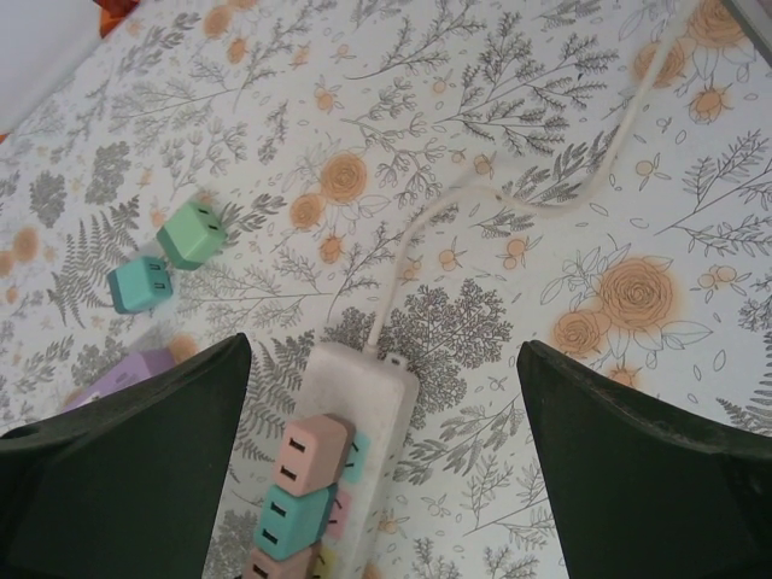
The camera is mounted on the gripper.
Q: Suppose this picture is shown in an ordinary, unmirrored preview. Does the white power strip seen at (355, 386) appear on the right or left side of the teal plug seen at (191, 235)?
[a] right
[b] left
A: [a] right
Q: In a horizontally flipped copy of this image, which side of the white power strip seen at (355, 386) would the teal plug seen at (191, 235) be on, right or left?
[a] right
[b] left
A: [a] right
